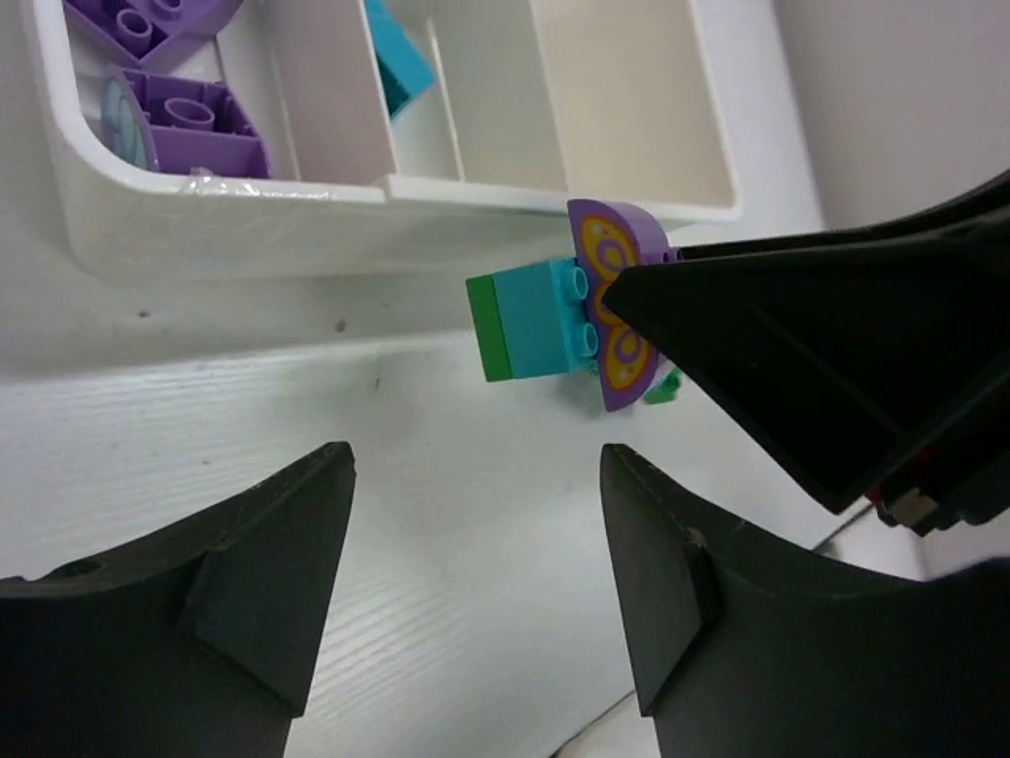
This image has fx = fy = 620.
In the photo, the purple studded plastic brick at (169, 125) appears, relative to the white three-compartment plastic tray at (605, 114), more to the left.
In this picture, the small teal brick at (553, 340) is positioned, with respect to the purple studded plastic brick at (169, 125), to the right.
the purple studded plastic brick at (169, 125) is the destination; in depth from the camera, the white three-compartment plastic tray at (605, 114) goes closer
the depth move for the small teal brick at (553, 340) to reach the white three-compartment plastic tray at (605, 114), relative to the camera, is farther
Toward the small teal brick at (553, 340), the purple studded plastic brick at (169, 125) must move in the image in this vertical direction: down.
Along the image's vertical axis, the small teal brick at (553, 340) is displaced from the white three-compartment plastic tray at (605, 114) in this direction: down.
